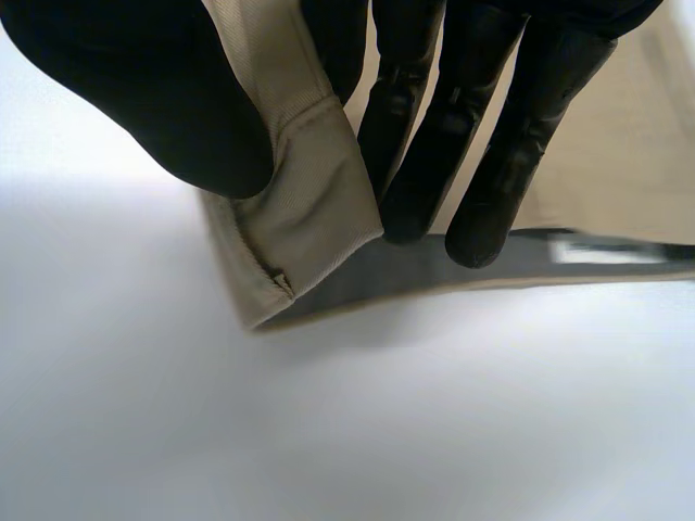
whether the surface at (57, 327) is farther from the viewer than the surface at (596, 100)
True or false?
False
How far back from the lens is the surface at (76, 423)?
19.2 cm
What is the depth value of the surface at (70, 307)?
20.0 cm
